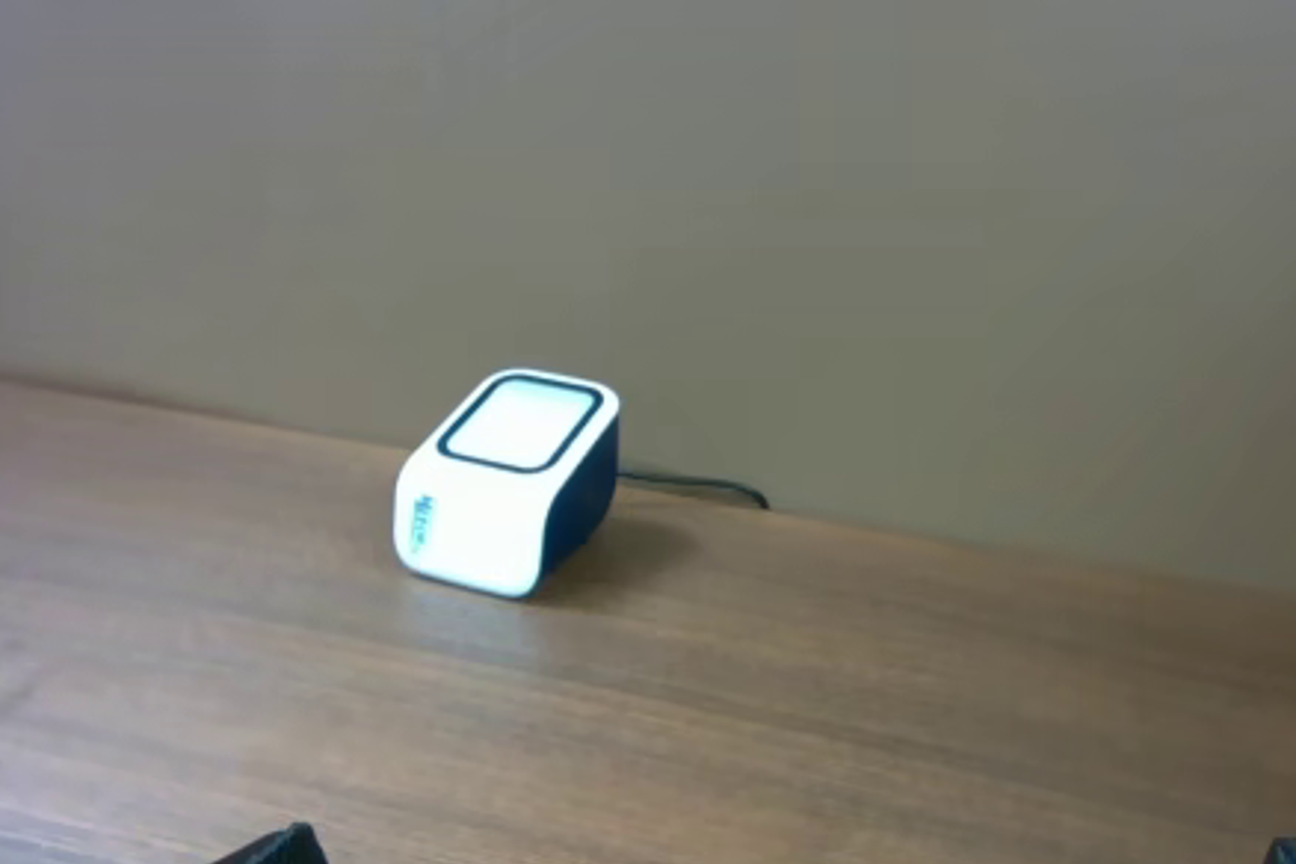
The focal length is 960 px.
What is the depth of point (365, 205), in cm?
61.8
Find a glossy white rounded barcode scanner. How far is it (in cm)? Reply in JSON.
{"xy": [507, 483], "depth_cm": 49.7}
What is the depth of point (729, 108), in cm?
54.8
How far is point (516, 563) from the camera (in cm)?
50.1
